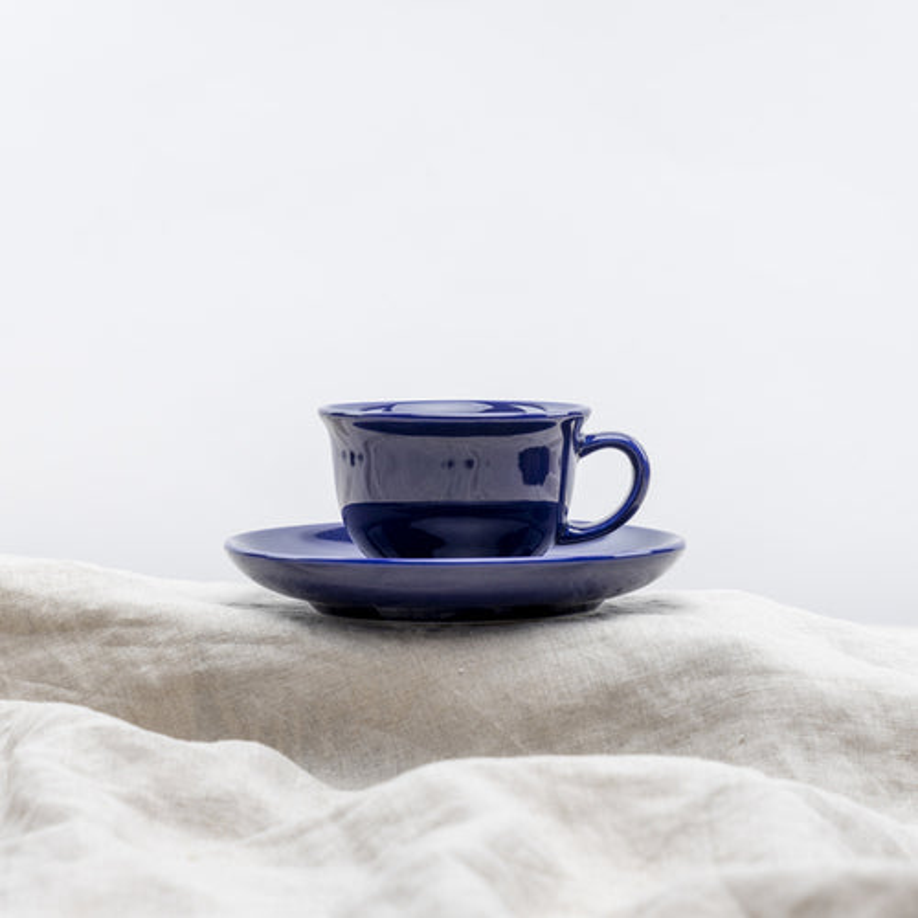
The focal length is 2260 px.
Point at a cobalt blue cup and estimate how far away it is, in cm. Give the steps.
Position in the image: (467, 478)
Edge pixels: (335, 474), (647, 478)
Apparent size = √((647 - 335)² + (478 - 474)²) = 312 px
Physical size ≈ 10.2 cm
Distance = focal length · physical size / apparent size = 2260 · 10.2 / 312 = 73.9 cm
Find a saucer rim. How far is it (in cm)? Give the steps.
Position in the image: (456, 562)
Edge pixels: (224, 548), (683, 548)
Apparent size = 683 - 224 = 459 px
Physical size ≈ 15.2 cm
Distance = focal length · physical size / apparent size = 2260 · 15.2 / 459 = 74.8 cm
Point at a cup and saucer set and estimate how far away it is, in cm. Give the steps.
Position in the image: (461, 518)
Edge pixels: (226, 544), (678, 537)
Apparent size = √((678 - 226)² + (544 - 537)²) = 452 px
Physical size ≈ 14.7 cm
Distance = focal length · physical size / apparent size = 2260 · 14.7 / 452 = 73.5 cm
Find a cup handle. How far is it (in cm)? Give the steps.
Position in the image: (632, 494)
Edge pixels: (593, 537), (630, 437)
Apparent size = √((630 - 593)² + (537 - 437)²) = 107 px
Physical size ≈ 3.6 cm
Distance = focal length · physical size / apparent size = 2260 · 3.6 / 107 = 76.0 cm
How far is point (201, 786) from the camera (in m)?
0.623
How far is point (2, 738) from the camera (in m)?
0.670
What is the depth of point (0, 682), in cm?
75.1
